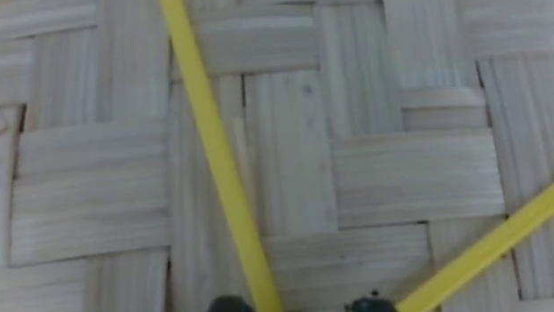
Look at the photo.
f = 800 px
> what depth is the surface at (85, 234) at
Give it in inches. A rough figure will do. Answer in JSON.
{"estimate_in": 5}
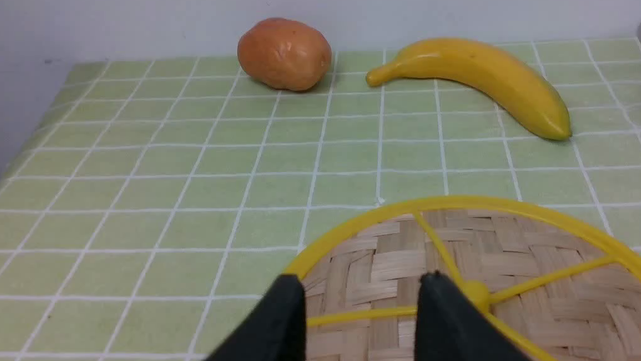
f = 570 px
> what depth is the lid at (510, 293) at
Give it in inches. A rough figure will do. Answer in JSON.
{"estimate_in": 11}
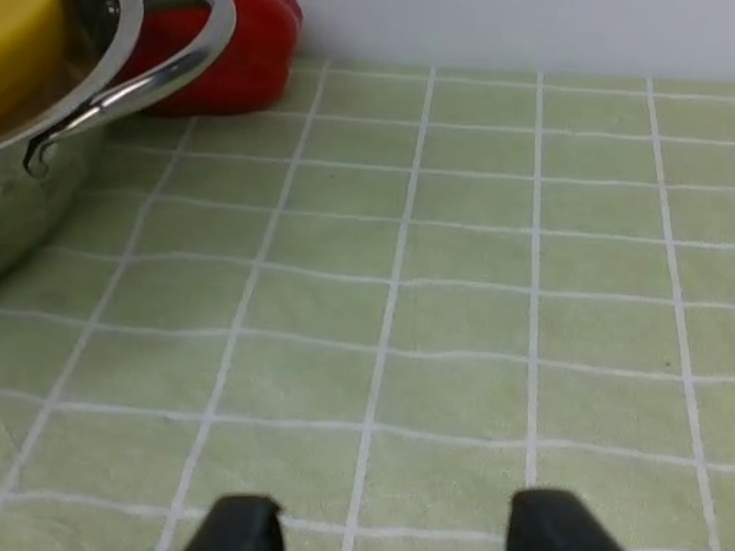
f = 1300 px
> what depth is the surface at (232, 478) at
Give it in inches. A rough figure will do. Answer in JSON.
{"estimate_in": 14}
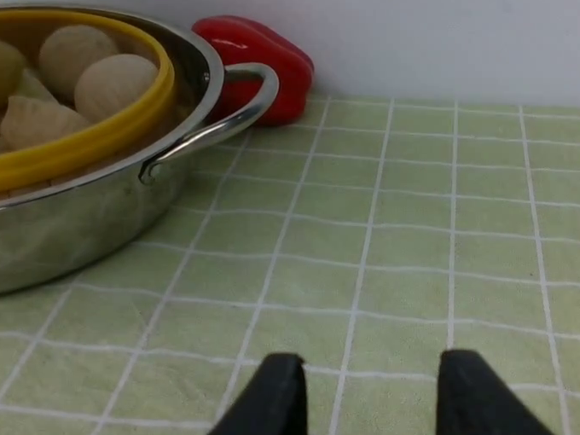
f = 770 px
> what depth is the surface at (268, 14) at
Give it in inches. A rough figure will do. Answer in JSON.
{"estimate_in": 22}
